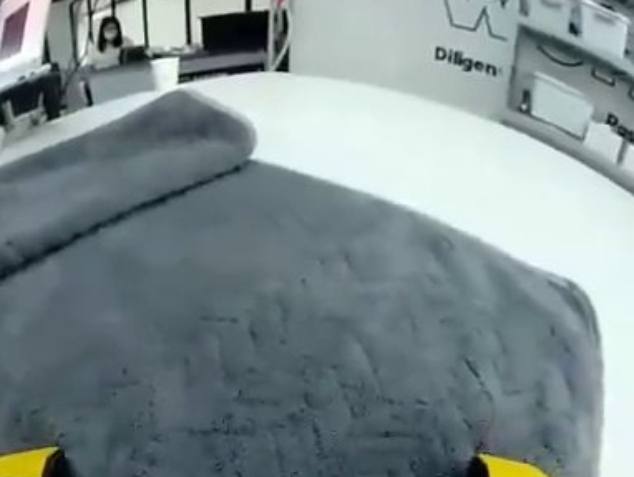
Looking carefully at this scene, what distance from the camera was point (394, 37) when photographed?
2.315 metres

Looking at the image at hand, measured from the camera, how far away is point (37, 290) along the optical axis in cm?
15.0

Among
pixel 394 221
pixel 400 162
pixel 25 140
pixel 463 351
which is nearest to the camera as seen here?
pixel 463 351

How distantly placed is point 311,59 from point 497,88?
4.833ft

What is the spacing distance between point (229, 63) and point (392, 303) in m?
2.767

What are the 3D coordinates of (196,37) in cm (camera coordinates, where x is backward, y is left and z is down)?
(-384.6, 139.3, -268.4)

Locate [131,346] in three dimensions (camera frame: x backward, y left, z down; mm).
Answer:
(-131, 79, 45)

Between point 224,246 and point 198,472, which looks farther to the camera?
point 224,246

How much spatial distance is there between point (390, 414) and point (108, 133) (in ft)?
1.180

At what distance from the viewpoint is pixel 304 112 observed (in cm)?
54.7

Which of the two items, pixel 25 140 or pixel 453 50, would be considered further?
pixel 453 50

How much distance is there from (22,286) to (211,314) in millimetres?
123

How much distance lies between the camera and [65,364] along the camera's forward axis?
0.115 meters

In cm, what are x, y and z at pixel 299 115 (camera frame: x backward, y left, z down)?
(-51.8, 2.1, -18.9)

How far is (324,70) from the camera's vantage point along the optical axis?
8.839ft

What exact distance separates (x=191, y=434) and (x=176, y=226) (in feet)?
0.470

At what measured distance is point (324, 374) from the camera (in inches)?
5.22

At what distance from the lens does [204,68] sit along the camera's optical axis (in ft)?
7.577

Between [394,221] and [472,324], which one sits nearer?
[472,324]

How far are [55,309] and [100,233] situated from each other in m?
0.074

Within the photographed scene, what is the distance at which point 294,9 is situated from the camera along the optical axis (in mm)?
2476

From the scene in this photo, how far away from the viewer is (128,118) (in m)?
0.313

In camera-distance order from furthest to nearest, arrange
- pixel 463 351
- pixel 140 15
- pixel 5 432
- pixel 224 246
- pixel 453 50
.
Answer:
pixel 140 15
pixel 453 50
pixel 224 246
pixel 463 351
pixel 5 432
